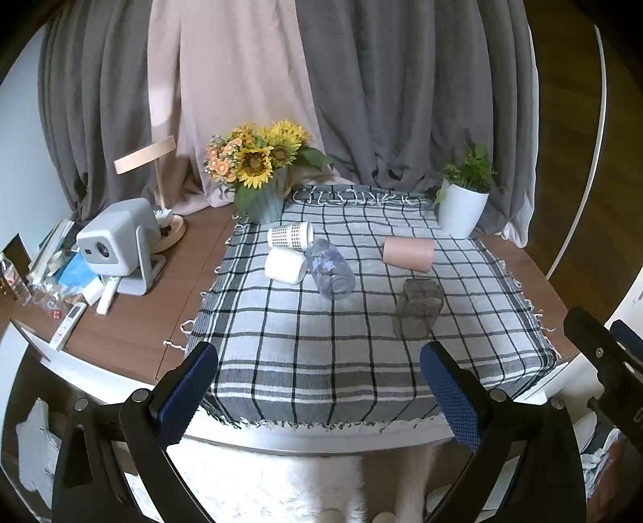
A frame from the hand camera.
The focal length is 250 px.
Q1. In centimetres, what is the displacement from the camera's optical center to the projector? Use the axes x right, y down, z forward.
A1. [-39.0, -6.1, 35.9]

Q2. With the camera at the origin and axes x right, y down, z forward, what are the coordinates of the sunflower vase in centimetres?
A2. [-14.9, -18.8, 61.9]

